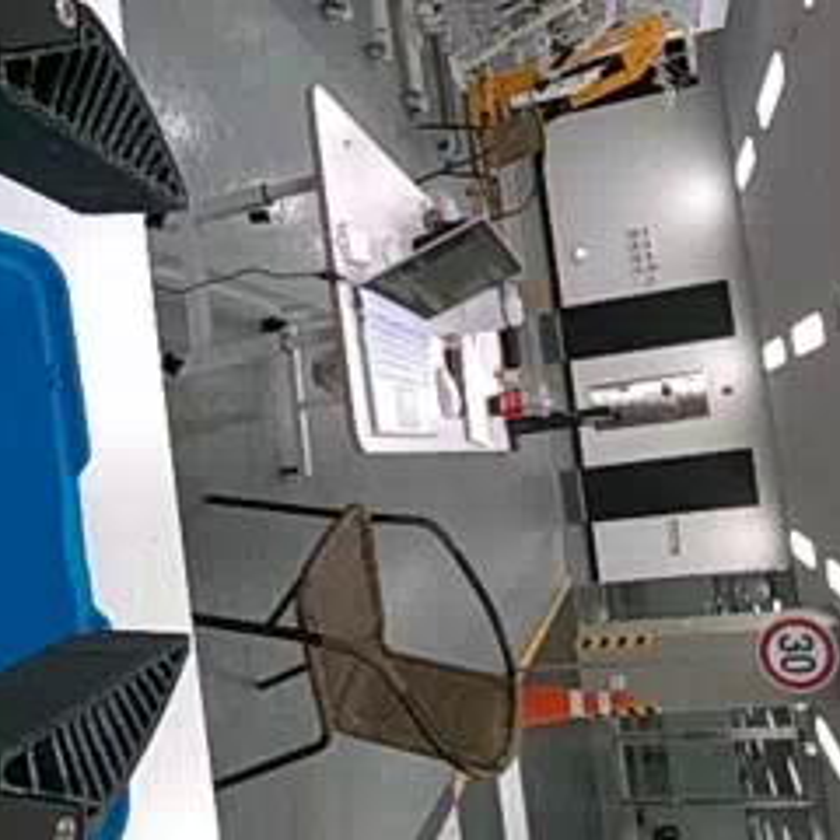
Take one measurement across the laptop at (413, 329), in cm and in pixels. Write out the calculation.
Actual span ≈ 34.0 cm
Opposite edges: (372, 412), (469, 222)
Span in the image = √((469 − 372)² + (412 − 222)²) = 213 px
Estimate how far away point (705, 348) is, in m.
8.923
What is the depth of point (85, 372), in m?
0.528
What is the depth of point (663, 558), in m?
9.555
